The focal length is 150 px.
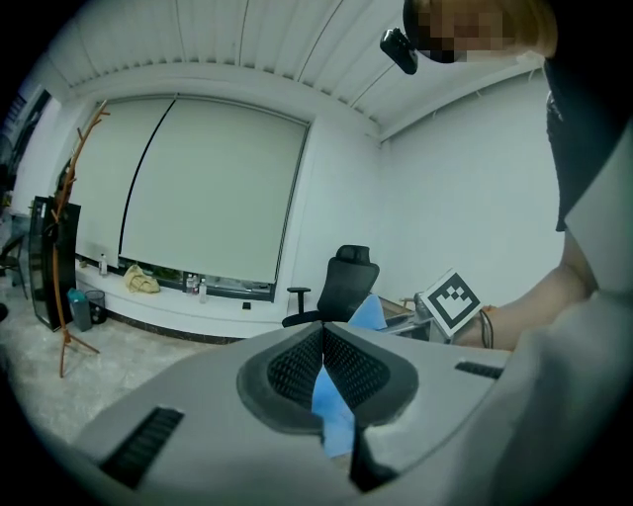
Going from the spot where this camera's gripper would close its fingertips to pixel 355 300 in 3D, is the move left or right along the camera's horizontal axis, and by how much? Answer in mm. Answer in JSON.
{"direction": "right", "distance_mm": 303}

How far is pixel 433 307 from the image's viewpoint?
0.150 meters

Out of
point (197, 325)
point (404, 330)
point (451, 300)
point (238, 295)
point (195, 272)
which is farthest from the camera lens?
point (238, 295)

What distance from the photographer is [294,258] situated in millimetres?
1362

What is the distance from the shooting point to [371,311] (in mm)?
226

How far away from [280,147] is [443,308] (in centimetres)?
183.0

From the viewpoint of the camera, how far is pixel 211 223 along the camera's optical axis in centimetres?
120.1

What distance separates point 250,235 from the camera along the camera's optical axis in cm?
135.4

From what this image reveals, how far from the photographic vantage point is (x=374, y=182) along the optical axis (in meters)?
1.700

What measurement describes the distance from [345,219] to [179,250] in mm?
1663

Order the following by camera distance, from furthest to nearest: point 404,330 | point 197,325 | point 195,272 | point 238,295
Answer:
point 238,295, point 195,272, point 197,325, point 404,330

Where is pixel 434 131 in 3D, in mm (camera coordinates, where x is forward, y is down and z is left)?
(1101, -1260, -1238)

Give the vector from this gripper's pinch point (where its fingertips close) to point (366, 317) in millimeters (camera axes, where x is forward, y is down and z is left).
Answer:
(111, 55, -68)

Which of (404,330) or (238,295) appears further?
(238,295)

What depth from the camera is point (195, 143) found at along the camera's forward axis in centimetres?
105.9

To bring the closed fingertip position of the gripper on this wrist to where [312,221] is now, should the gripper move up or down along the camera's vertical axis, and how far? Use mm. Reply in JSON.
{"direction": "up", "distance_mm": 321}

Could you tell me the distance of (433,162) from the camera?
1.145 m

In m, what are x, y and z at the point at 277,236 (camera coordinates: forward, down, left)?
(1.461, -0.131, 0.410)

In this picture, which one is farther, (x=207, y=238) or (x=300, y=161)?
(x=300, y=161)

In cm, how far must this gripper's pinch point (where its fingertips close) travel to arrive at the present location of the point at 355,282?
123.1

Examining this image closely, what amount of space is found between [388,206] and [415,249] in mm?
657

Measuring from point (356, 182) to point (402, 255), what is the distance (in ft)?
3.101

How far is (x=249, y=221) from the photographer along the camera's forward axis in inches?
52.98

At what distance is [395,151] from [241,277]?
2.339m

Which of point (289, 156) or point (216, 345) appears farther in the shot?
point (289, 156)

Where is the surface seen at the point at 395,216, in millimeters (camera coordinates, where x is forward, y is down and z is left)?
(1545, -367, -853)

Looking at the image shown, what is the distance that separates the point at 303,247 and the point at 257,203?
0.626m
